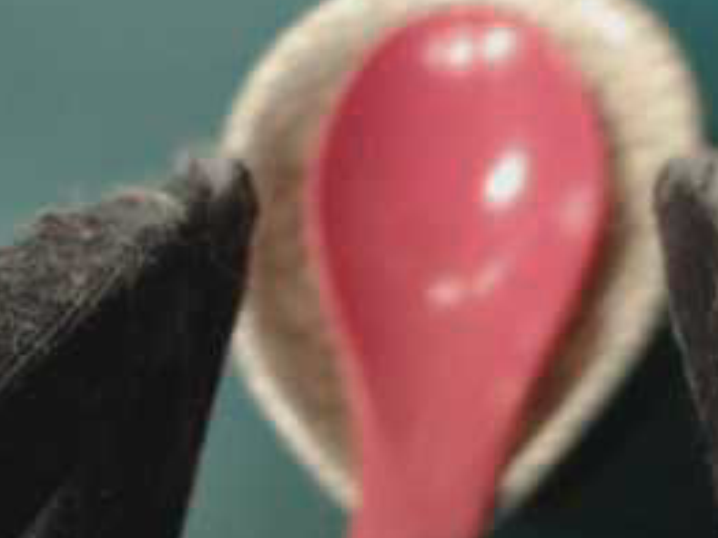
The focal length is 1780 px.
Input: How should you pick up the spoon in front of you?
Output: Grip it gently by the handle.
Input: distance from camera to the pink spoon at x=438, y=249, in millimeters?
Output: 235 millimetres
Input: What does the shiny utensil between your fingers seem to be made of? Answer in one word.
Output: Plastic
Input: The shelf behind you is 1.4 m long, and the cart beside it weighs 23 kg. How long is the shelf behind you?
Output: The shelf behind you is 1.4 m long.
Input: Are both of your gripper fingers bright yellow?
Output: No, they're dark.
